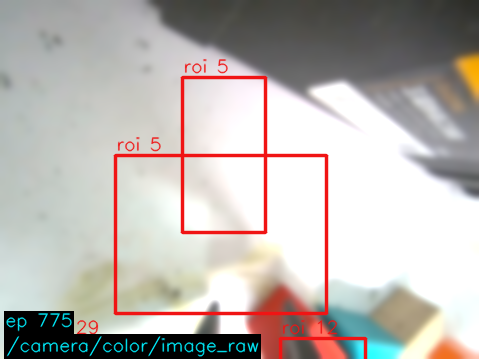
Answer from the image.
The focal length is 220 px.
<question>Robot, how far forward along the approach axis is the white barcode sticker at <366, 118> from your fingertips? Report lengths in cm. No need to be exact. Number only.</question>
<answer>4</answer>
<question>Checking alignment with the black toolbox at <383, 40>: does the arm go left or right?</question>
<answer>right</answer>
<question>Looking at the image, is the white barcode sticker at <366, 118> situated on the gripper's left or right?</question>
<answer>right</answer>
